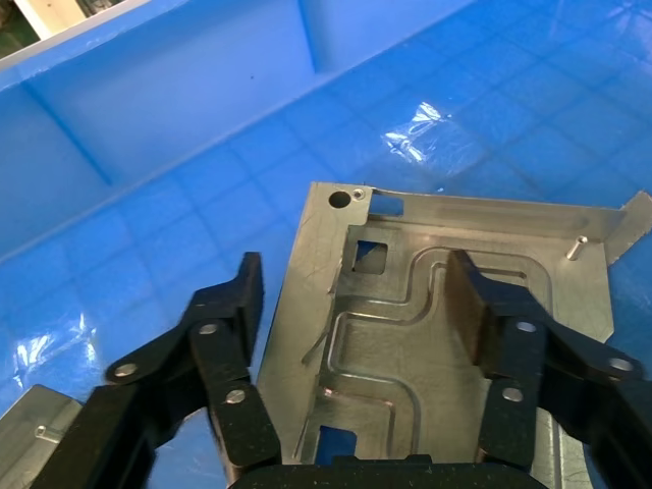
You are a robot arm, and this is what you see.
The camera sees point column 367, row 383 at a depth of 0.171 m.
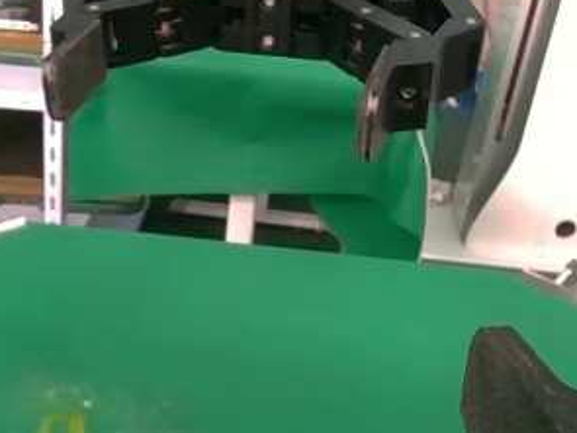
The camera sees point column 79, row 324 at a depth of 0.628 m.
